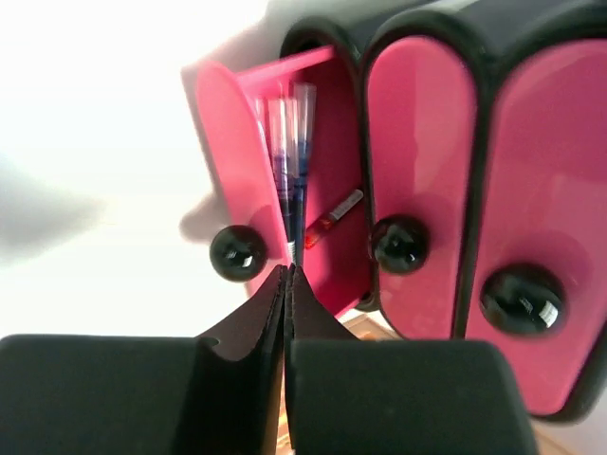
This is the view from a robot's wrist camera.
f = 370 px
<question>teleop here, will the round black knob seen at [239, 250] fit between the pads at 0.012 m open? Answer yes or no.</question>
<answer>No.</answer>
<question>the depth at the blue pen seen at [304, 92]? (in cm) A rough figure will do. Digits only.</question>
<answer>19</answer>
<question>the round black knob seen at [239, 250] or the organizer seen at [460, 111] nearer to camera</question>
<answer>organizer</answer>
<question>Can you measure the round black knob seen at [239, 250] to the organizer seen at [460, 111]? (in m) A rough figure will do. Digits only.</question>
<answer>0.11</answer>
